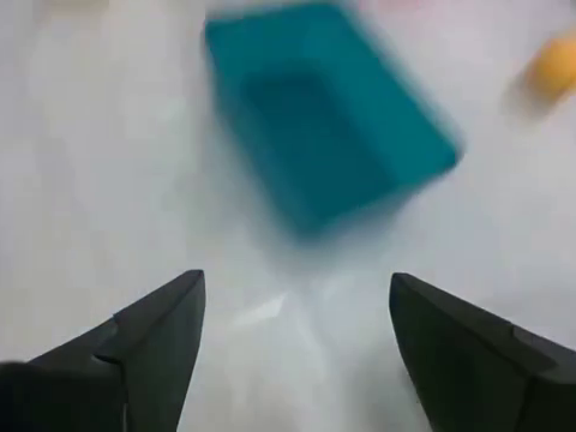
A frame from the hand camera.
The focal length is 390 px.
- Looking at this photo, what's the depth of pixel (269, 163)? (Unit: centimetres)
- It's 26.0 cm away.
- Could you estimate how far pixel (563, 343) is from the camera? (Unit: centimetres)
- 30.3 cm, roughly.
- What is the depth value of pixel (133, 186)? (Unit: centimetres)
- Roughly 29.8 cm from the viewpoint.
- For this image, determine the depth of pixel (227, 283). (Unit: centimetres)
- That's 27.8 cm.
